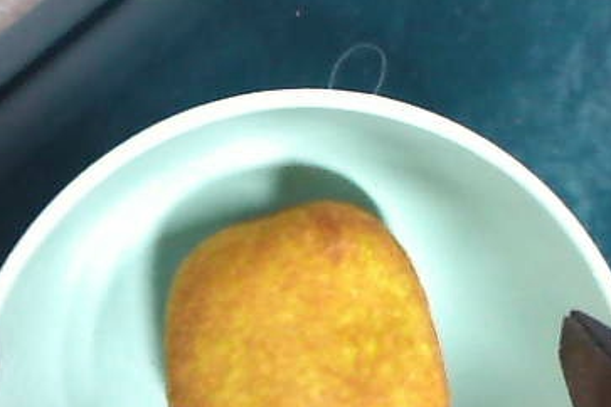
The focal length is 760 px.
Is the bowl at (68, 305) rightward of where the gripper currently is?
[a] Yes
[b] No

b

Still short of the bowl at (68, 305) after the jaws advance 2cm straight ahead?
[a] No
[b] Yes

b

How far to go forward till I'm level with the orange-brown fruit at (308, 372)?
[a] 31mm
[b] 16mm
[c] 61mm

b

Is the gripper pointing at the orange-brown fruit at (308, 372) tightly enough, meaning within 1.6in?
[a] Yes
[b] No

a

